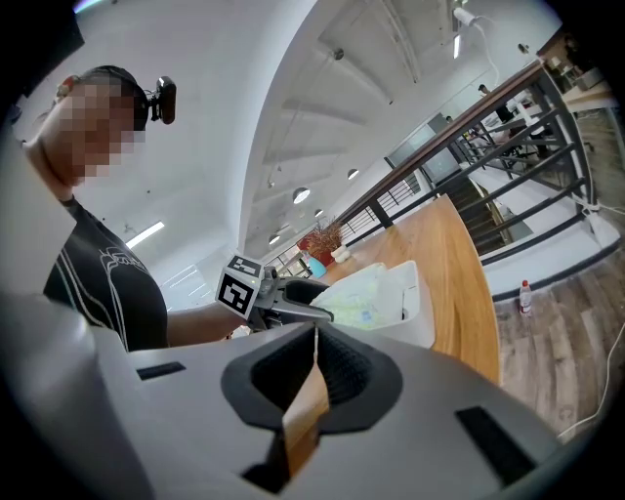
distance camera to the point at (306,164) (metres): 4.61
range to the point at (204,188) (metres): 2.95
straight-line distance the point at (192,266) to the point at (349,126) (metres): 6.30
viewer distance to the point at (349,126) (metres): 4.12
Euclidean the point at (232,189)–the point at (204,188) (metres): 1.51
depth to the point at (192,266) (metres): 2.97
